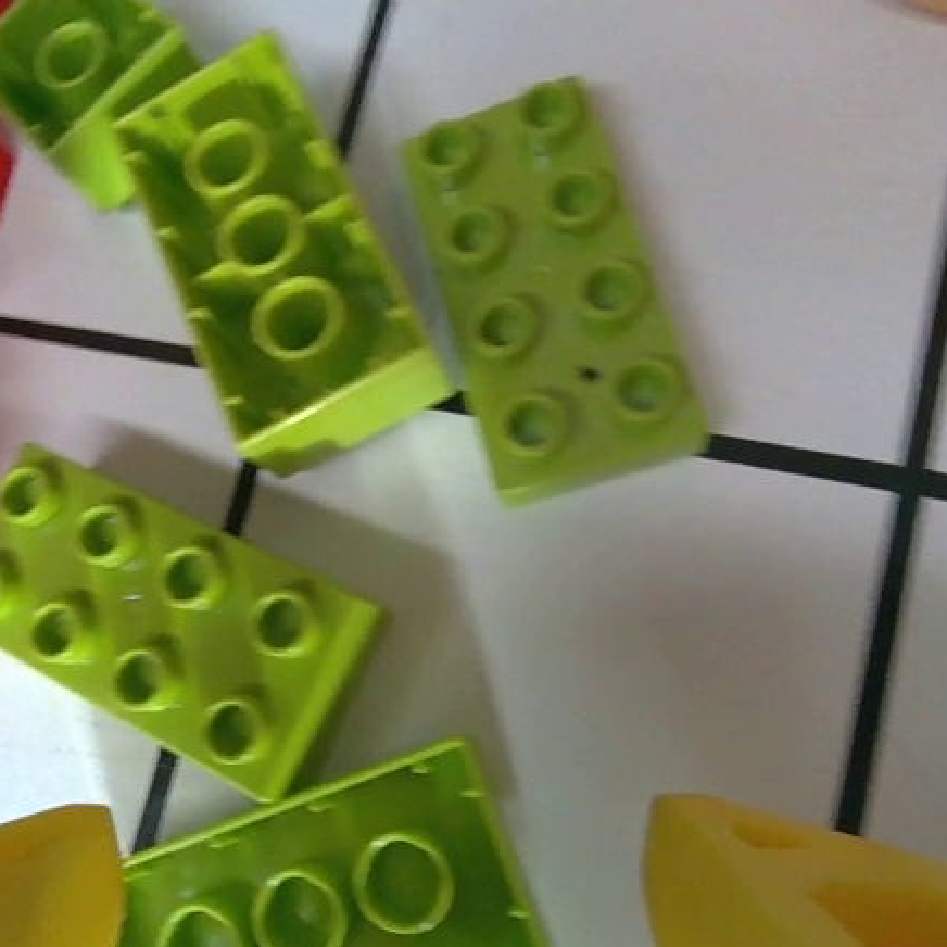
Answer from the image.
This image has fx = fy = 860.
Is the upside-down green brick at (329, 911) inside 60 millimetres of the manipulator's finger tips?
Yes
